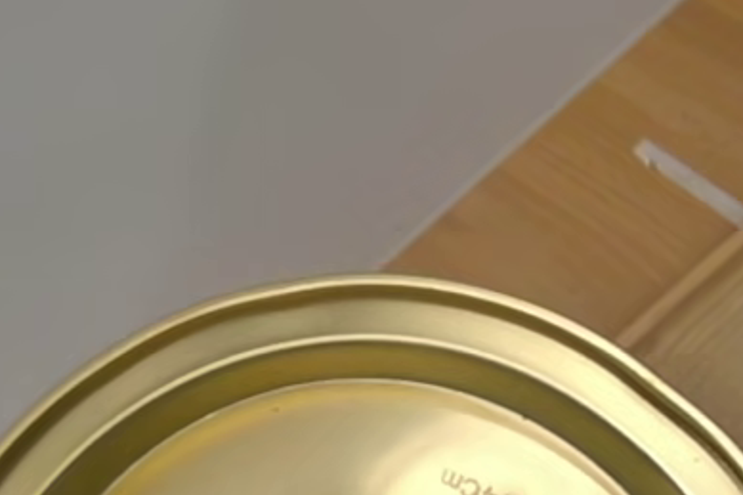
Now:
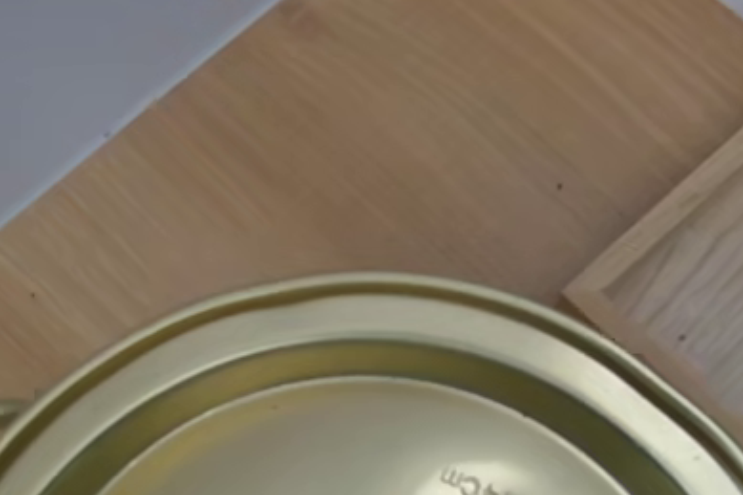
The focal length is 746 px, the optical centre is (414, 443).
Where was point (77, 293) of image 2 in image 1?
hidden
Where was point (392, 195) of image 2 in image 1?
hidden
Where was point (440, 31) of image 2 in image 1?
[527, 225]
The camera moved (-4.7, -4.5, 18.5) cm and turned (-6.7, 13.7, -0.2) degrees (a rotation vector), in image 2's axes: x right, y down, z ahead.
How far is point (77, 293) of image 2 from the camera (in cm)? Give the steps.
In image 1: hidden, so can't triangulate
Depth by eye ≈ 23.9 cm
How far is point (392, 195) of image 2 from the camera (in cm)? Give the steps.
In image 1: hidden, so can't triangulate
Depth by eye ≈ 24.1 cm
